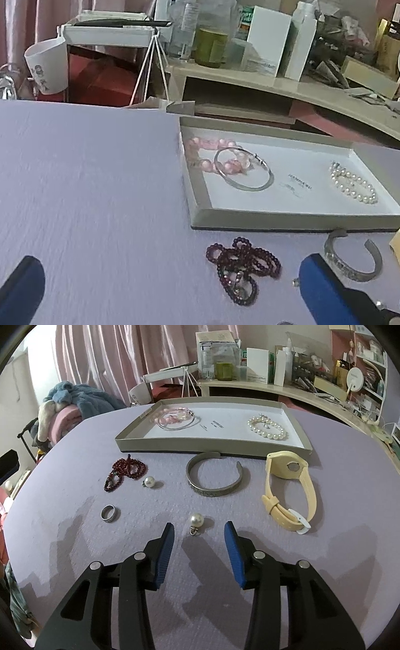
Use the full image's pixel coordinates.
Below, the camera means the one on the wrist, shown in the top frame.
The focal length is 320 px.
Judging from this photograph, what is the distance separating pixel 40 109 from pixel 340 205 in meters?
0.441

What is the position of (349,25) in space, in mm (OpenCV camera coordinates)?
(592, -537, 1090)

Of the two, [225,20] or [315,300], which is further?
[225,20]

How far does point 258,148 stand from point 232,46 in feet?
1.663

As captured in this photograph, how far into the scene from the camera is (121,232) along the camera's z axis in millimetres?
273

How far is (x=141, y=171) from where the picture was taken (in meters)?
0.358

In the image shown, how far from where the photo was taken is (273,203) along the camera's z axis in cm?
35.2

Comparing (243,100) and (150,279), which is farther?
(243,100)

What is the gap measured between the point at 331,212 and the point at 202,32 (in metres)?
0.594

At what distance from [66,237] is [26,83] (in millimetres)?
834

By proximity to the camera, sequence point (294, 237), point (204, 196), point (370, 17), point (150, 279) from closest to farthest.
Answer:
point (150, 279) → point (294, 237) → point (204, 196) → point (370, 17)

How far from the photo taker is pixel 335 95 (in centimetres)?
92.4

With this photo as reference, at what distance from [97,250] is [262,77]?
74.4 cm

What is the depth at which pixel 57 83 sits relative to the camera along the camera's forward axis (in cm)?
64.5

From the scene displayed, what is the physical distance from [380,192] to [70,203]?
1.350 feet

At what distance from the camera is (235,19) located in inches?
32.92

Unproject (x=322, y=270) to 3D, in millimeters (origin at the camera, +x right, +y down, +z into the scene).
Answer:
(42, 36, 101)

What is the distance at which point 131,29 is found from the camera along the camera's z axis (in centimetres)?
66.2

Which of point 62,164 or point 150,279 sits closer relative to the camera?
point 150,279

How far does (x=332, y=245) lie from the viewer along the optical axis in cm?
31.0

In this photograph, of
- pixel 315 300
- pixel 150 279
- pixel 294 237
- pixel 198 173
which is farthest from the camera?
pixel 198 173

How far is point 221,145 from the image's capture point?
0.430m

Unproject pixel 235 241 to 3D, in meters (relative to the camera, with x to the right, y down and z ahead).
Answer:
(0.032, 0.070, 0.281)
